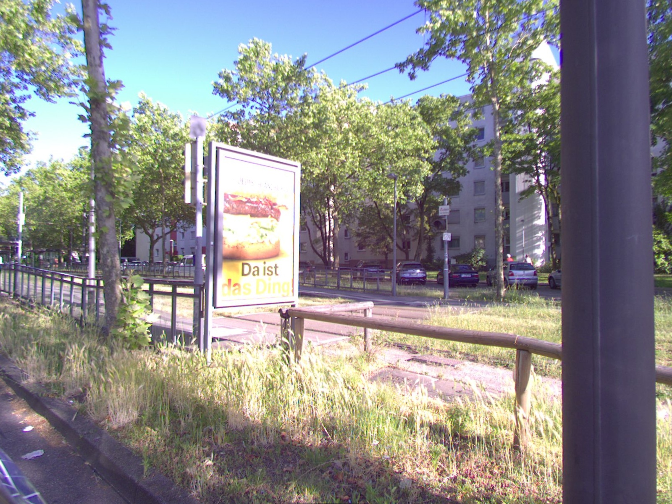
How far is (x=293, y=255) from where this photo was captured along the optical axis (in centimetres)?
589

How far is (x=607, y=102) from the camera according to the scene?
1641 mm

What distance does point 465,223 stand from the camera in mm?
44784

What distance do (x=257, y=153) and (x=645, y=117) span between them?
4.53 m

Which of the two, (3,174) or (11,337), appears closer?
(11,337)

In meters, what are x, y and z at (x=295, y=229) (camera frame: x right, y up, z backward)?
(-0.57, 0.30, -5.86)

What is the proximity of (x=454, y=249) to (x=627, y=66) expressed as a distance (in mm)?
45523

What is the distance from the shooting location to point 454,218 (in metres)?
45.7

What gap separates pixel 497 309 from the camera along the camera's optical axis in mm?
11235

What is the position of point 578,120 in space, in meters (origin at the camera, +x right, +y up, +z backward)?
(0.99, 0.52, -1.73)

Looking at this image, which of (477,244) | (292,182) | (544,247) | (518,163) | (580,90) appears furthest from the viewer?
(477,244)

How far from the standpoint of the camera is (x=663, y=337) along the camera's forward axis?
24.0ft

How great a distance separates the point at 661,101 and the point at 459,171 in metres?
38.9

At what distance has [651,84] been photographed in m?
1.60

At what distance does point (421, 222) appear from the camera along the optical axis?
42.9 m

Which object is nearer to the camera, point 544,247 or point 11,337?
point 11,337

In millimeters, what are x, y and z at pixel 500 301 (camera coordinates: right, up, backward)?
(5367, -1567, -13745)

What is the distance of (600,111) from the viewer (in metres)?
1.70

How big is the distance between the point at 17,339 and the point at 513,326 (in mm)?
8416

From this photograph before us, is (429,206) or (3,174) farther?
(429,206)

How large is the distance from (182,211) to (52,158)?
1998cm

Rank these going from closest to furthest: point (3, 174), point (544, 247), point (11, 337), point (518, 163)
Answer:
point (11, 337) < point (3, 174) < point (518, 163) < point (544, 247)

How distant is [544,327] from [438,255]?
3887 centimetres
